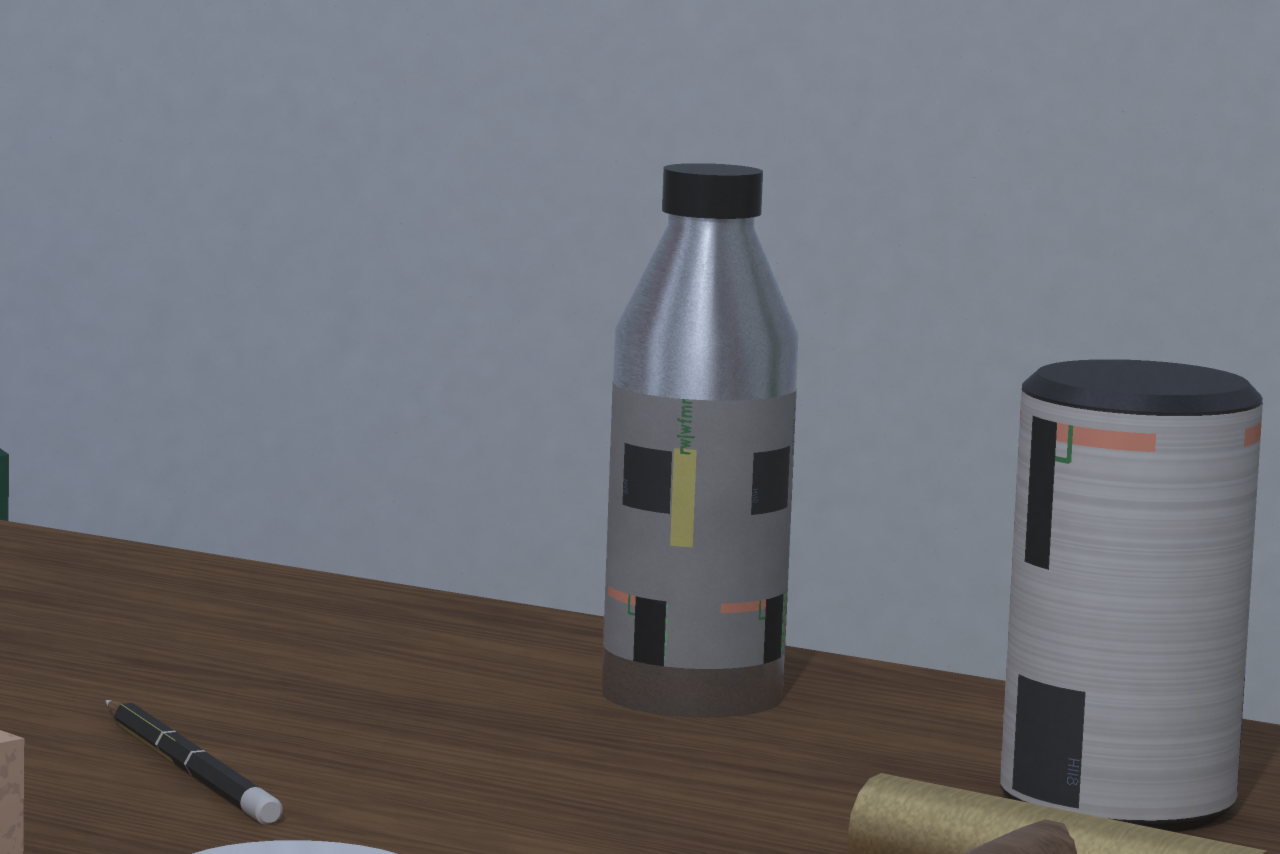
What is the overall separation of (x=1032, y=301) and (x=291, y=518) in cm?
71.9

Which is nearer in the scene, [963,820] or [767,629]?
[963,820]

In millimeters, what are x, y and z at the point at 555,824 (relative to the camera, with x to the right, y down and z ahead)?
(-23, 108, 1090)

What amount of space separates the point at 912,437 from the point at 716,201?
253.5cm

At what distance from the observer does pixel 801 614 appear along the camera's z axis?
3.75 metres

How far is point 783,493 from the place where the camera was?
1212 mm

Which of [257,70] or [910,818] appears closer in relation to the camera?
[910,818]

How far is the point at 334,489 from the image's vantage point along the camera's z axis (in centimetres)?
376.0

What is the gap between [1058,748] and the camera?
1.10m

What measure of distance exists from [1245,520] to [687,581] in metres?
0.18

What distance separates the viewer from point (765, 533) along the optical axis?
1.21 meters

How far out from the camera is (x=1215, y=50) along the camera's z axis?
11.937 feet

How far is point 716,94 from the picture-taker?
12.050ft

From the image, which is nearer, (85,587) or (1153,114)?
(85,587)

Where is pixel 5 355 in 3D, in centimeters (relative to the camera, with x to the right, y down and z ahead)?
(-59.2, -6.7, 375.6)

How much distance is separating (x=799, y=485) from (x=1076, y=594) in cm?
264.2

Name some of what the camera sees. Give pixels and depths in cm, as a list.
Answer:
- pencil (197, 762): 111.6 cm

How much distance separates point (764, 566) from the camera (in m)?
1.21
